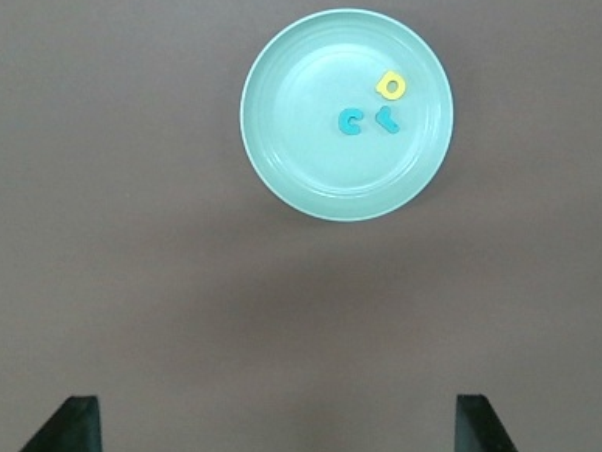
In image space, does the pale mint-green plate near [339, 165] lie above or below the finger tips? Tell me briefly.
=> The pale mint-green plate near [339, 165] appears above the finger tips in the photo.
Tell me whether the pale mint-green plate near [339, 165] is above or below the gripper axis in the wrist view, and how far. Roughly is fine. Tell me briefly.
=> I'd say 40 mm up.
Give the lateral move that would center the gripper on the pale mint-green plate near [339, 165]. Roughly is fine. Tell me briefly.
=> It's 30 mm to the right.
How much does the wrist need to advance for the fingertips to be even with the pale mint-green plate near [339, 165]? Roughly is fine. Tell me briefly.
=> Close to 425 mm.
